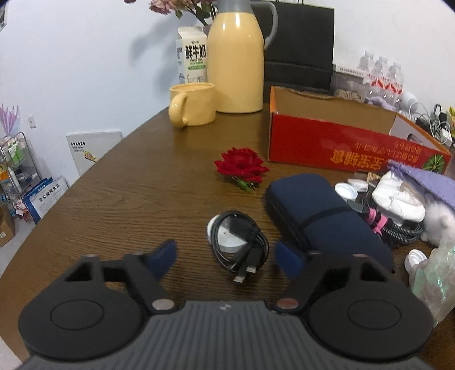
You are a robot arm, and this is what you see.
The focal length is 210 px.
From where the picture was taken, the navy zip case at column 305, row 208 is about 17.4 cm away.
A straight line from the navy zip case at column 305, row 208 to the yellow jug at column 236, row 44 would be 40.3 cm long.
To grasp the red fabric rose at column 241, row 163, the gripper must open about 5.2 cm.
